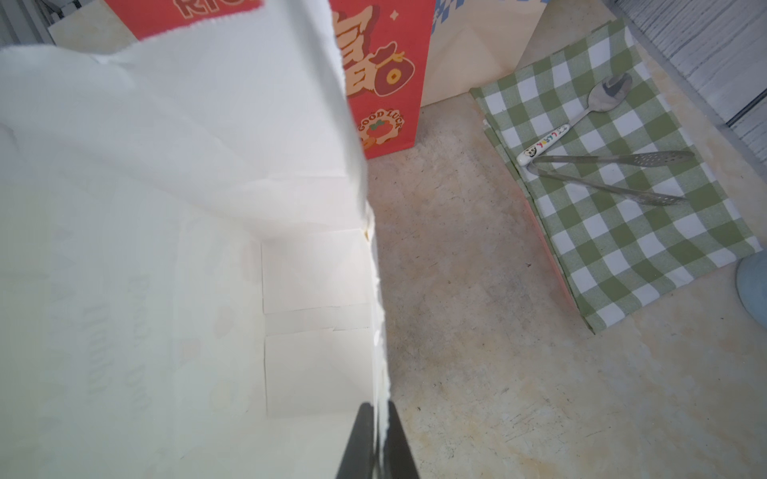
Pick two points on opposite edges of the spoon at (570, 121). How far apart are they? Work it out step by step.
Real size ≈ 18.2 cm
Endpoints: (517, 161), (630, 77)
Apparent size = √((630 − 517)² + (161 − 77)²) = 141 px
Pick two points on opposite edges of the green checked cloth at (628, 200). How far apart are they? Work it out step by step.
Real size ≈ 30.7 cm
Endpoints: (552, 55), (675, 288)
Apparent size = √((675 − 552)² + (288 − 55)²) = 263 px
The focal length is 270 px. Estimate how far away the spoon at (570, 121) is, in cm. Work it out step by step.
Distance = focal length × real size ÷ apparent size = 270 × 18.2 ÷ 141 = 34.9 cm
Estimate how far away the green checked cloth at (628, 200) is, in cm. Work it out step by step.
Distance = focal length × real size ÷ apparent size = 270 × 30.7 ÷ 263 = 31.5 cm
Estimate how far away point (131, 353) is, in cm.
15.8
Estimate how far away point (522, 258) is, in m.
0.335
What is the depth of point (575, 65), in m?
0.356
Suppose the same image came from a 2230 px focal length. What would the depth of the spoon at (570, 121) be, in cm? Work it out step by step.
Distance = focal length × real size ÷ apparent size = 2230 × 18.2 ÷ 141 = 287.8 cm
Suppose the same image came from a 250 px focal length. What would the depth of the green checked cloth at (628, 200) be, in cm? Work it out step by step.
Distance = focal length × real size ÷ apparent size = 250 × 30.7 ÷ 263 = 29.2 cm
